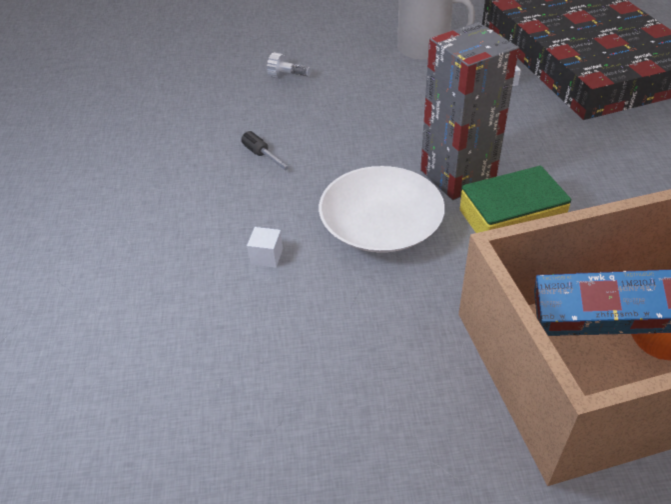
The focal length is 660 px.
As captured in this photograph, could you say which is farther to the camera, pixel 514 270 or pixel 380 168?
pixel 380 168

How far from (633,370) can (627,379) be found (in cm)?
1.4

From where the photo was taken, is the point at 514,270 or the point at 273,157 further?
the point at 273,157

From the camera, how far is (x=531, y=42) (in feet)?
3.341

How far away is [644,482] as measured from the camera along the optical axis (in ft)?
1.871

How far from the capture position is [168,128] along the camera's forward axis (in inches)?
38.22

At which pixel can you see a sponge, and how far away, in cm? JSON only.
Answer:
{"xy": [512, 199], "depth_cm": 77.2}

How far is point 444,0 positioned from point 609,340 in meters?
0.600

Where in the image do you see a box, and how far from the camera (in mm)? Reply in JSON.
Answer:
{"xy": [599, 52], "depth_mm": 972}

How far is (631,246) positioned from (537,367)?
22.7 centimetres

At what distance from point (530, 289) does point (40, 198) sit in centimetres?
63.1

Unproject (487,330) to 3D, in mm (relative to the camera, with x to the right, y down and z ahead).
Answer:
(147, 75, 632)

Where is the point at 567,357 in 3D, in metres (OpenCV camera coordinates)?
(0.234, 0.106, 0.660)

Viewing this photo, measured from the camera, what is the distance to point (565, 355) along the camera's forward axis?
2.171 ft

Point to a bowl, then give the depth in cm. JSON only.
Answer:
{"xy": [381, 208], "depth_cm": 82.4}

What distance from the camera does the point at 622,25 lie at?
1026 millimetres

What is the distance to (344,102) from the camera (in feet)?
3.282

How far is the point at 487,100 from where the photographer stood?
74.8 cm

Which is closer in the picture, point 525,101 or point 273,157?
point 273,157

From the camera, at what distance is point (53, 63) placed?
111.7cm
